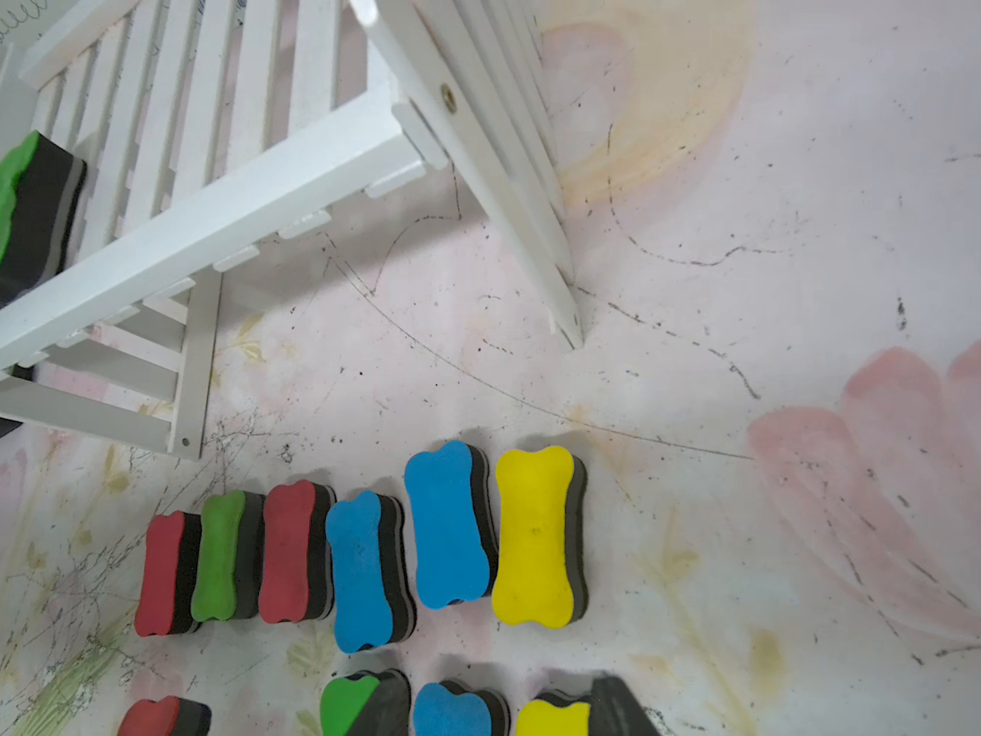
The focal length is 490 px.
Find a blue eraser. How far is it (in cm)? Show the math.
Location: (449, 474)
Edges: (413, 528), (491, 519)
Span in the image = √((491 - 413)² + (528 - 519)²) = 79 px
Real span ≈ 3.9 cm
Distance from the camera = focal length · real span / span in the image = 490 · 3.9 / 79 = 24.2 cm
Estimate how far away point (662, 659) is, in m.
0.20
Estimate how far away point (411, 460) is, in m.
0.25
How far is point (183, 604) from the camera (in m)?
0.30
